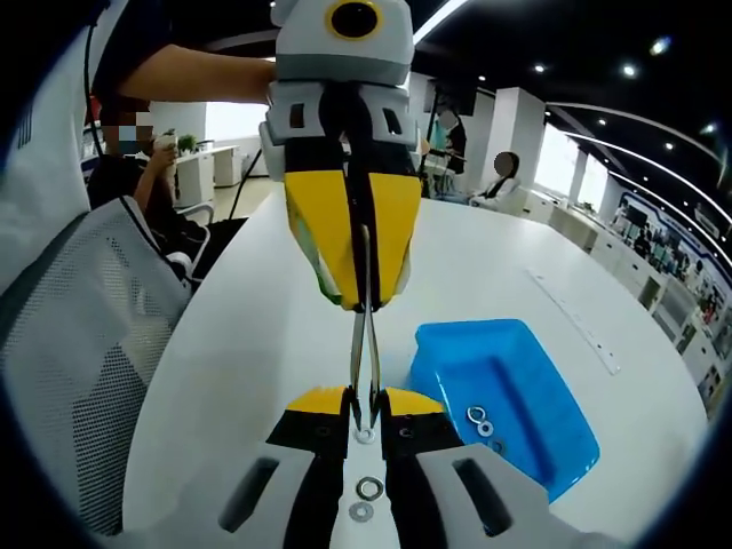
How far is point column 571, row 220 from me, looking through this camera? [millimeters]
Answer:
Maybe 2103 mm.
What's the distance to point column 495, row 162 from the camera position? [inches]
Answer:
It's roughly 72.7 in from the lens.
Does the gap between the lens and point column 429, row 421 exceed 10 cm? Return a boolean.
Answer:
False
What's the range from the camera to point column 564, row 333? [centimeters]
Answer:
I'd say 27.9 cm.
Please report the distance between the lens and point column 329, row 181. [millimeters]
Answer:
I'd estimate 81 mm.
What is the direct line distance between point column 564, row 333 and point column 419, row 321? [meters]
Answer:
That's roughly 0.249 m.
